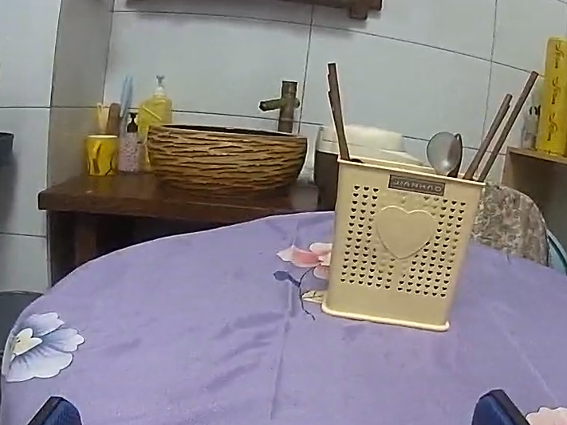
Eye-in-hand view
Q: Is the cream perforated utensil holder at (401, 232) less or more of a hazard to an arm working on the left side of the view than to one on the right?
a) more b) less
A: b
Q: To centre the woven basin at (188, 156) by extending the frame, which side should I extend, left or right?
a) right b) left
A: b
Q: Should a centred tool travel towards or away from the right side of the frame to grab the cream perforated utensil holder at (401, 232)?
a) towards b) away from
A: a
